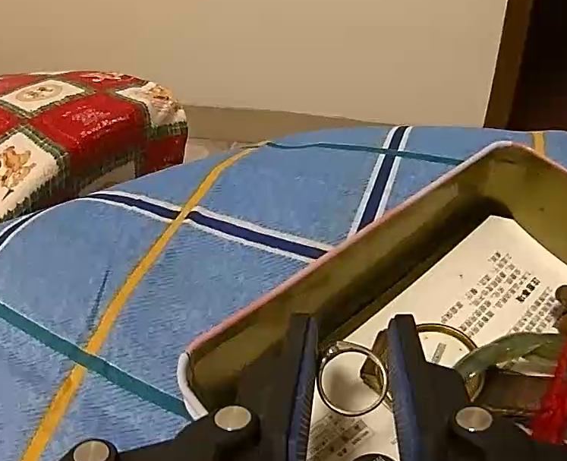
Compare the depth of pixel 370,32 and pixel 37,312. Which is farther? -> Pixel 370,32
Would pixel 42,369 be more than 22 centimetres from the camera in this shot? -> No
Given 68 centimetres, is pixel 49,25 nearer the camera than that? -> No
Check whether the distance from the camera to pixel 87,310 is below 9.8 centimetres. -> No
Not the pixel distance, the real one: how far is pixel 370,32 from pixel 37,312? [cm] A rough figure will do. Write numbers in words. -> One hundred twelve centimetres
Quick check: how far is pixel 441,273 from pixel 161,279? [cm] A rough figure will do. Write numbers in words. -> Eleven centimetres
